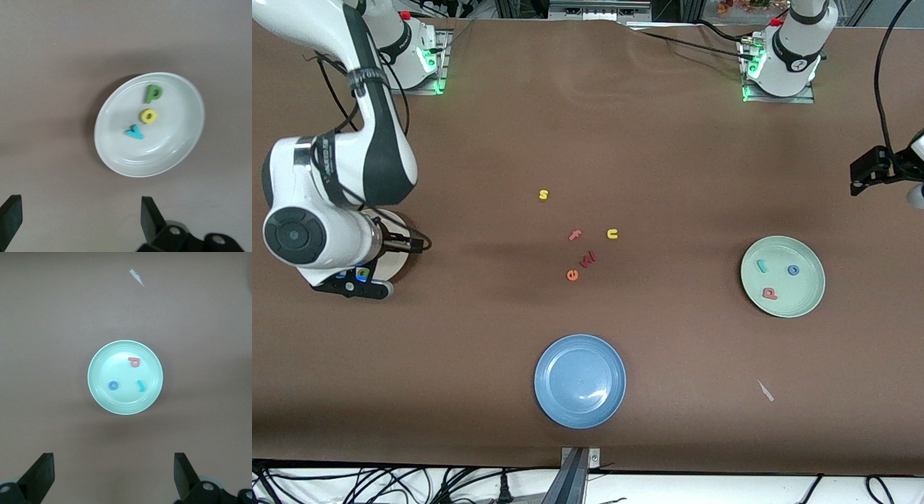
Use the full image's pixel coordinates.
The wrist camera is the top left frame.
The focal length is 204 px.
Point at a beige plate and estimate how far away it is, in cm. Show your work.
Position in the image: (150, 125)
Opposite edges: (108, 166), (190, 83)
Apparent span = √((190 - 108)² + (166 - 83)²) = 117 px
Actual span ≈ 19.9 cm
Distance = focal length × actual span / apparent span = 204 × 19.9 / 117 = 34.7 cm
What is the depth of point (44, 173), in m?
0.381
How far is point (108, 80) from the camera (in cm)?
32.9
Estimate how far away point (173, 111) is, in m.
0.367
